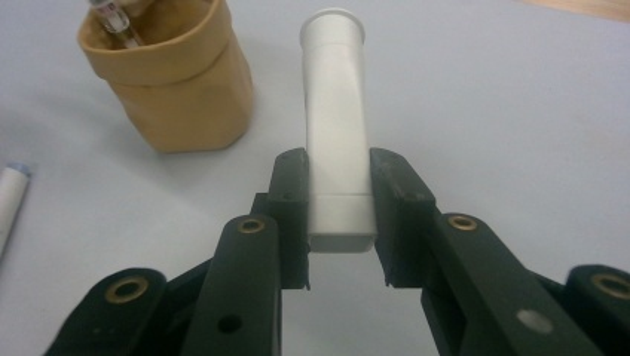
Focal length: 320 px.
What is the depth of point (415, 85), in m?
0.225
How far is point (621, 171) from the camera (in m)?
0.175
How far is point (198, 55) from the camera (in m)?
0.148
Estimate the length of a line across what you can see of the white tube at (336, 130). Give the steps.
Real size ≈ 1.6 cm
Opposite edges: (308, 131), (365, 129)
Size in the image = sqrt((365 - 308)^2 + (131 - 129)^2) = 57 px
